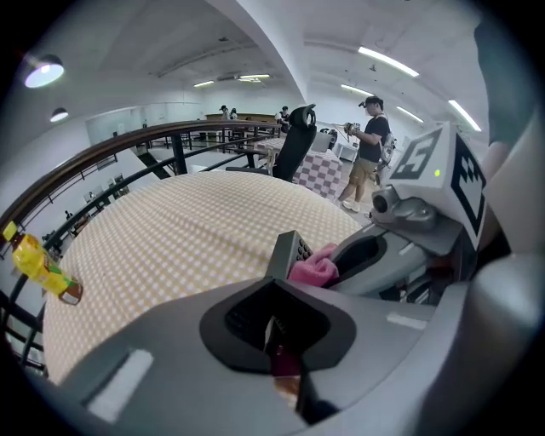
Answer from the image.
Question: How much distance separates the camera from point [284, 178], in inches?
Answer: 35.8 in

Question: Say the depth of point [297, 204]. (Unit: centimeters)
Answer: 41.2 cm

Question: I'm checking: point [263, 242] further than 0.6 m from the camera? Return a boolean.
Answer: false

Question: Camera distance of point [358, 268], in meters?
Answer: 0.083 m

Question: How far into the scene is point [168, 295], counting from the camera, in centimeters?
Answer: 15.9 cm

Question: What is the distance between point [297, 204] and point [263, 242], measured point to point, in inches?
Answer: 7.6 in

